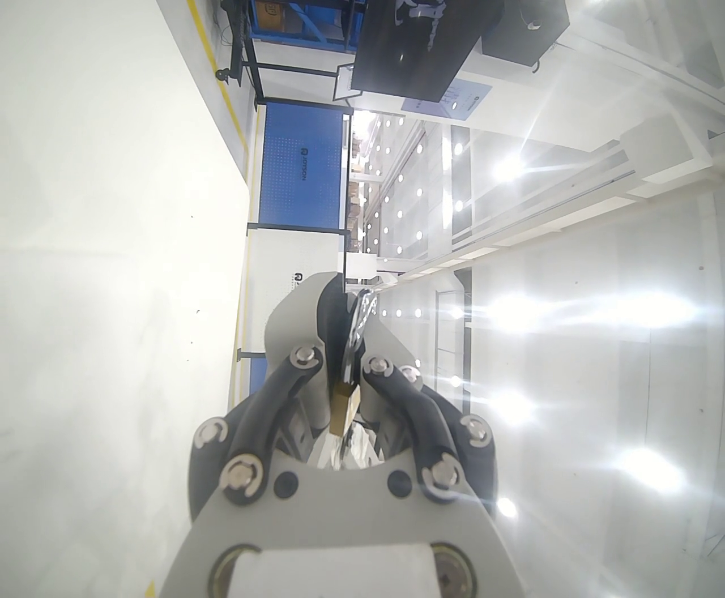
**Need depth of point (536, 131) from the camera. Measure in m. Digits only.**
3.47

**So how far is point (525, 186) from point (626, 363), in m? Digits only.**
2.96

**Which is closer: point (521, 393), point (112, 148)?**
point (112, 148)

**Is point (489, 116) in front of point (626, 363), as seen from the camera? (yes/no)**
No

**Which is further off, point (525, 186) or point (533, 110)?**
point (525, 186)

**Estimate, in the real 3D scene, the distance from point (112, 148) to point (521, 393). Measure in m. Digits only.**
5.00

**Now find how far point (489, 116) is from point (533, 110). Measure in m. Digits only.**
0.51

